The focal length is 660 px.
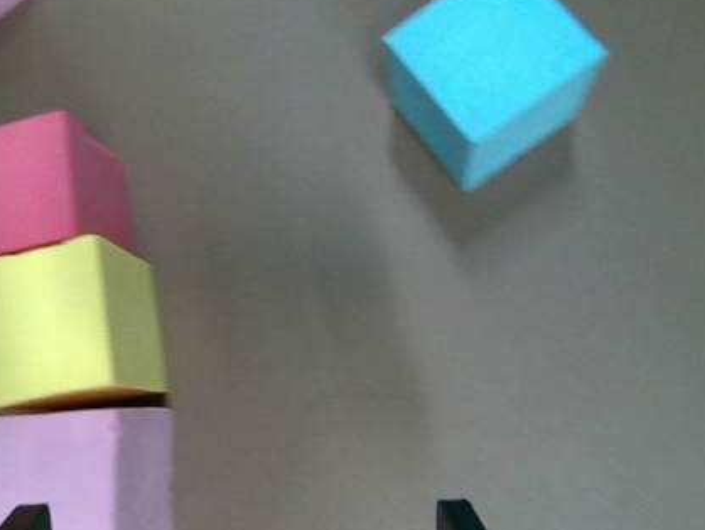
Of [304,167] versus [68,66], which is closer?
[304,167]

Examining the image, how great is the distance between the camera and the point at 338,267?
30.7 cm

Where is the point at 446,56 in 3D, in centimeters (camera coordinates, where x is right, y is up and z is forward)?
(3.6, 8.1, 26.0)

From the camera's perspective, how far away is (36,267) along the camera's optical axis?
25.9 centimetres

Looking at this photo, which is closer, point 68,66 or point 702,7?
point 702,7

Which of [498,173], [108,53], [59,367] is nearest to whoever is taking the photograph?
[59,367]

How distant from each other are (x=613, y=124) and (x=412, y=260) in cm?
11.0

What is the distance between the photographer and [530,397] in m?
0.29

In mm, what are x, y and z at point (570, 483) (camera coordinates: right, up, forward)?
(90, -91, 277)

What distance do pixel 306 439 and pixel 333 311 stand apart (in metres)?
0.06

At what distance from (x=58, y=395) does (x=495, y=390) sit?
0.598 ft

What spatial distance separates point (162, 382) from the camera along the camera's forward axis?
0.30m

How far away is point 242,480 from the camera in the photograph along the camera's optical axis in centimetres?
28.9

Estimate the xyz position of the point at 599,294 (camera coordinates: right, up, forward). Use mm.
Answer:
(106, -13, 293)

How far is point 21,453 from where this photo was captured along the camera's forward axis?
0.789 ft

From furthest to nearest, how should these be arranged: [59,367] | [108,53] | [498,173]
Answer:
1. [108,53]
2. [498,173]
3. [59,367]

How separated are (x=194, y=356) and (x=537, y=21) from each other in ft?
0.67

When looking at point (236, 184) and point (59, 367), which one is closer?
point (59, 367)

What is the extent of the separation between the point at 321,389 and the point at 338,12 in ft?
0.62

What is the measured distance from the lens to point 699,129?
30.5cm

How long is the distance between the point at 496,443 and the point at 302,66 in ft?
0.66

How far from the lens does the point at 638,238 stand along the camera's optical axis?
0.973 ft

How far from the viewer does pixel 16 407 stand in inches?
10.05
